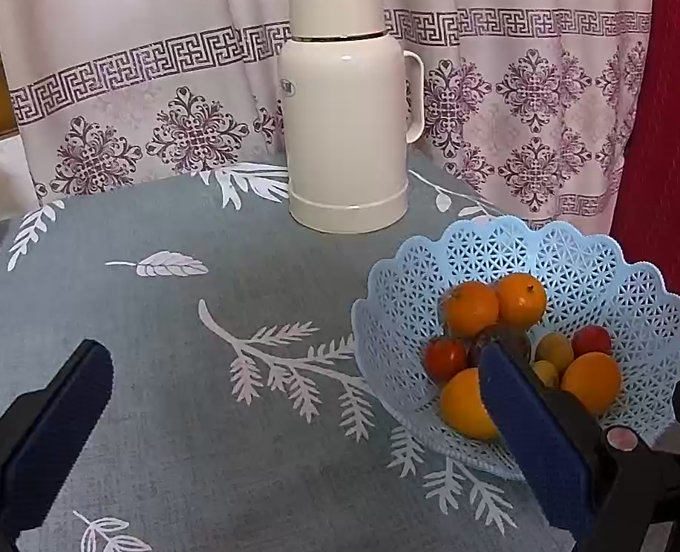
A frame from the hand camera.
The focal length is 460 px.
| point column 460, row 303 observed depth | 30 cm |
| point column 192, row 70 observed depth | 54 cm |
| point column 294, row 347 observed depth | 32 cm |
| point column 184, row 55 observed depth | 53 cm |
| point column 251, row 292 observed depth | 37 cm |
